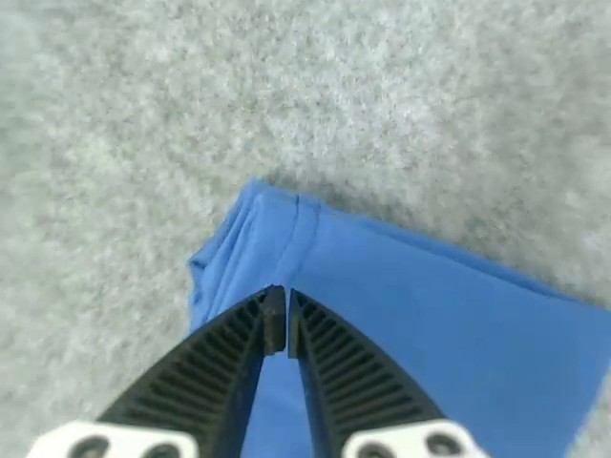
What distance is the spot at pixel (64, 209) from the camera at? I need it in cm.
The depth is 15.4 cm.

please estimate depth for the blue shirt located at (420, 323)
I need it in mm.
161 mm or so.

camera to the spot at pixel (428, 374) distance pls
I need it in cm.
Its depth is about 16.7 cm.

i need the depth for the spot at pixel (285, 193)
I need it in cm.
Around 15.3 cm.

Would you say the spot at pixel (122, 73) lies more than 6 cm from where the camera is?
Yes

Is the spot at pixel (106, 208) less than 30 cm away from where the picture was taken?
Yes

